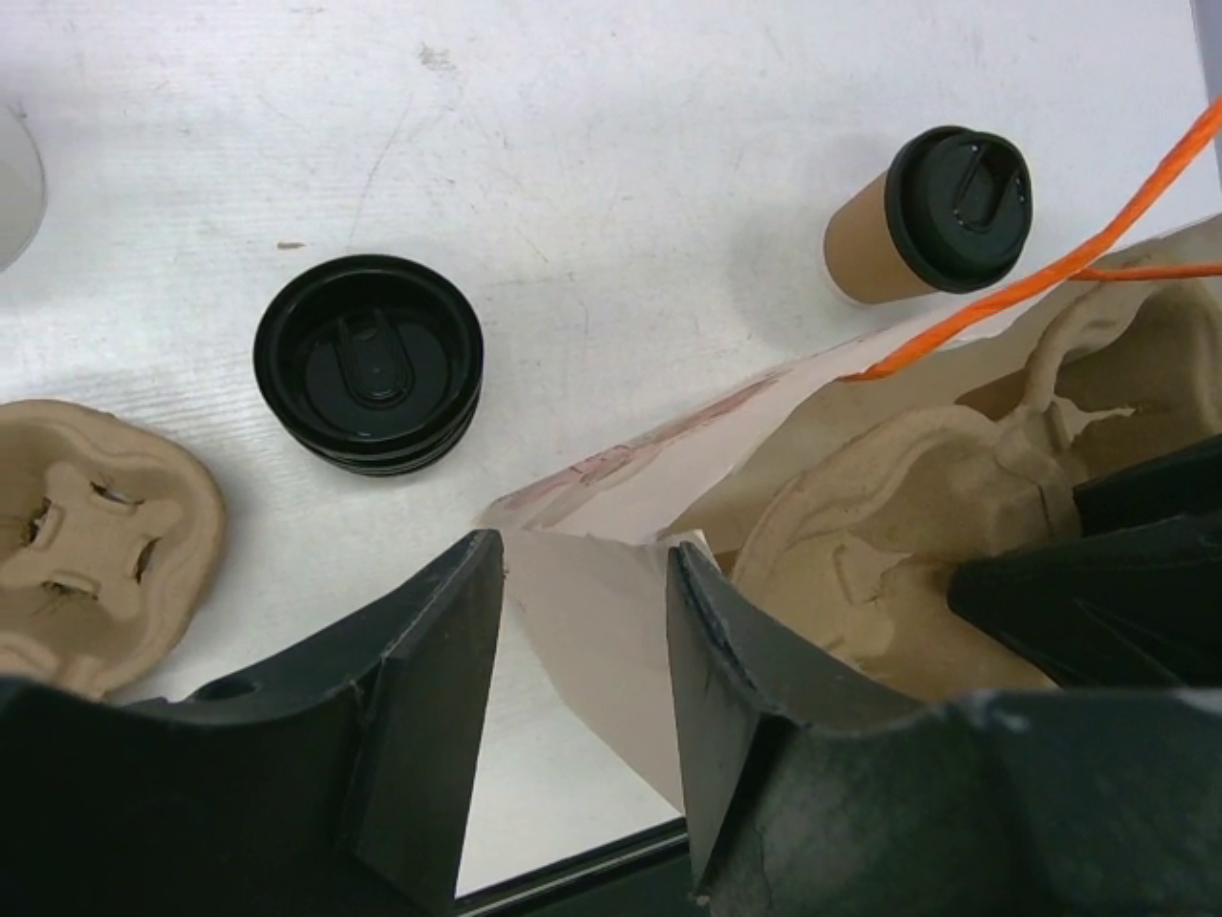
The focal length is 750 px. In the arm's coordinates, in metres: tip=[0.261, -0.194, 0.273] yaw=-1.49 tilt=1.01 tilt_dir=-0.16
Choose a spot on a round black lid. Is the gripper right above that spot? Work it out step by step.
Round black lid: at (371, 342)
Where the gripper would land: (432, 536)
Offset right in the picture ≈ -0.035 m
Offset up in the picture ≈ 0.082 m
Picture right, in the arm's axes = (cos(yaw), sin(yaw)) = (cos(-1.49), sin(-1.49)) = (0.081, -0.997)
Picture up, in the arm's axes = (-sin(yaw), cos(yaw)) = (0.997, 0.081)
Move = offset right * picture right + offset up * picture up = -0.035 * (0.081, -0.997) + 0.082 * (0.997, 0.081) = (0.079, 0.042) m
Target = tip + move = (0.261, -0.194) + (0.079, 0.042) = (0.340, -0.152) m
Distance to move = sqrt(0.079^2 + 0.042^2) = 0.089 m
Lined up (within 0.02 m)? 0.089 >= 0.02, so no
